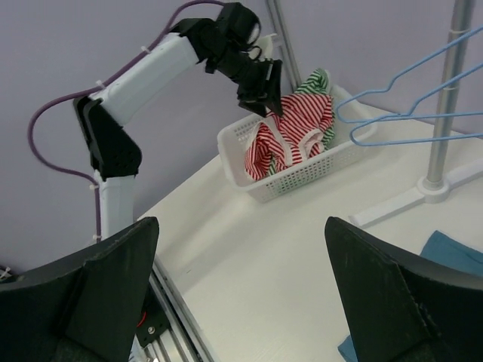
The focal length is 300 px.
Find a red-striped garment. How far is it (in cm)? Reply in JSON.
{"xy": [290, 137], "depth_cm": 71.5}
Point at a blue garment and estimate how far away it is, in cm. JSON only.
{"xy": [441, 249], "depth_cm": 51.5}
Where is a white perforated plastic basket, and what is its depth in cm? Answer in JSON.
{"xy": [343, 154], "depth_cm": 65.7}
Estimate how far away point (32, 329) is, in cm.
6.1
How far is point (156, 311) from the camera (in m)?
0.629
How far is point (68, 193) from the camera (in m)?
0.774
